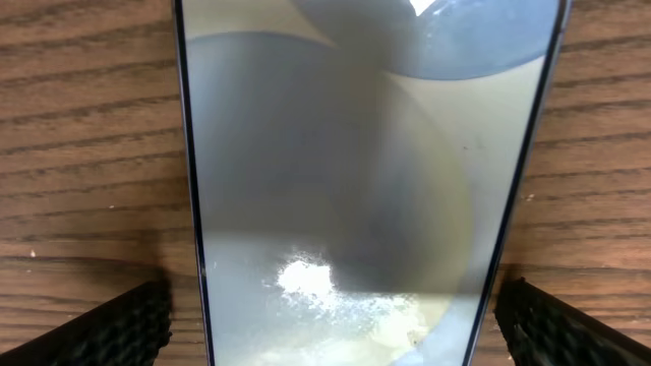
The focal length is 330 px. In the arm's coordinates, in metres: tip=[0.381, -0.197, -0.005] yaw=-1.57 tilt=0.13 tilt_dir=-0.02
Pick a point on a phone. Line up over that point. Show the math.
Phone: at (355, 183)
Where the gripper would land: (323, 300)
Error right in the image ≈ 0.008 m
Error up in the image ≈ 0.038 m
Image right, in the arm's axes = (cos(yaw), sin(yaw)) = (cos(-1.57), sin(-1.57)) = (0.001, -1.000)
Image up, in the arm's axes = (-sin(yaw), cos(yaw)) = (1.000, 0.001)
Move = error right * image right + error up * image up = 0.008 * (0.001, -1.000) + 0.038 * (1.000, 0.001) = (0.038, -0.008) m
Target = tip + move = (0.381, -0.197) + (0.038, -0.008) = (0.419, -0.205) m
Distance to move = sqrt(0.038^2 + (-0.008)^2) = 0.039 m
Lined up already (within 0.02 m)? 0.039 >= 0.02, so no
